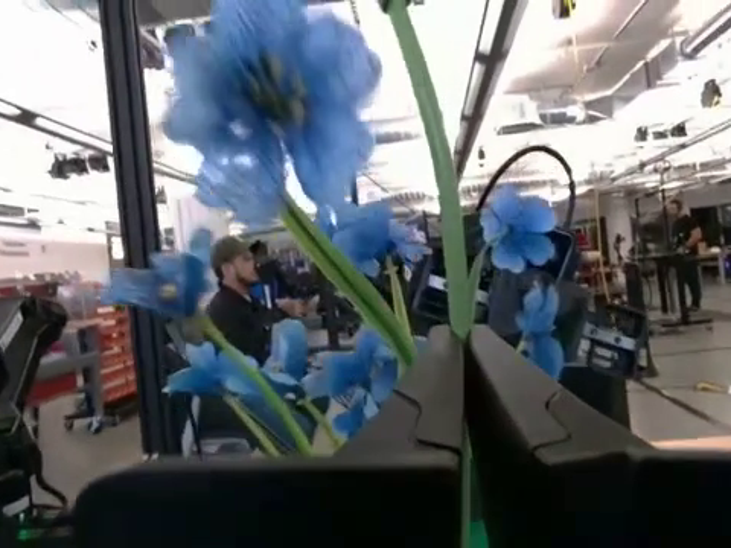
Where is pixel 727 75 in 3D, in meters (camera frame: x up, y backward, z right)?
(1.848, -4.276, 3.361)

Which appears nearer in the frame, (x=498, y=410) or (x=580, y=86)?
(x=498, y=410)

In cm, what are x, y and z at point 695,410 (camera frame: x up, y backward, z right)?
(-90.4, -308.4, 218.6)

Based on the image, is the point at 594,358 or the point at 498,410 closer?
the point at 498,410

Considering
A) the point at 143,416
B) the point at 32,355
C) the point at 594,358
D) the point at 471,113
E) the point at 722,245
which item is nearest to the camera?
the point at 594,358

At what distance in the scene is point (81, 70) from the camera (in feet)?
11.399

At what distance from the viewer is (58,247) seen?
4.635 metres

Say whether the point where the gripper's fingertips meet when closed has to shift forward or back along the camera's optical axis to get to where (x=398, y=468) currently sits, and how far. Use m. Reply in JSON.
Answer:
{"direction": "back", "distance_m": 0.073}

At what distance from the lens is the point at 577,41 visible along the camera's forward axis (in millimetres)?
4044

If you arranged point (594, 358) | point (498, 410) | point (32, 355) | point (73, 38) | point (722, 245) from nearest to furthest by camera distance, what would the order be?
point (498, 410)
point (594, 358)
point (32, 355)
point (73, 38)
point (722, 245)

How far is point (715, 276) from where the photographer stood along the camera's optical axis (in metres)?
4.665

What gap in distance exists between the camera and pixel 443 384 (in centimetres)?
7.5

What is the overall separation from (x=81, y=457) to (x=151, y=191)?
402.2 centimetres

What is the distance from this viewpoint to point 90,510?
0.118 feet

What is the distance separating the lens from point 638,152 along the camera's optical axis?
4.770 metres

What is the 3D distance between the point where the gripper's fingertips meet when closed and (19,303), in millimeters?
842

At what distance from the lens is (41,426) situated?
178.40 inches

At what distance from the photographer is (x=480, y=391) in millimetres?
80

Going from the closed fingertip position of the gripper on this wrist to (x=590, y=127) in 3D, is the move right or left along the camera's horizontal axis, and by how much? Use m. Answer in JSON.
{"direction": "right", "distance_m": 2.291}

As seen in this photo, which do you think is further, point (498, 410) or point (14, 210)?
point (14, 210)

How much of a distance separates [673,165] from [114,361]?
5.729 meters

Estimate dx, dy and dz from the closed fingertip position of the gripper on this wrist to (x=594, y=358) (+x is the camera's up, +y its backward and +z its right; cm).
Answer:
(-4.8, -26.4, 16.1)

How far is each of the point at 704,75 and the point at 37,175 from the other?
621.9cm

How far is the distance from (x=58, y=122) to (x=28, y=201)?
3.097 ft

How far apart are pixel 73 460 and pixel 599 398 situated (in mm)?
3708

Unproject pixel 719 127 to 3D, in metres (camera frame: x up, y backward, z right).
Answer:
(1.424, -4.467, 3.427)

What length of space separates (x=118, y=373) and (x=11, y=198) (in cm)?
176.3
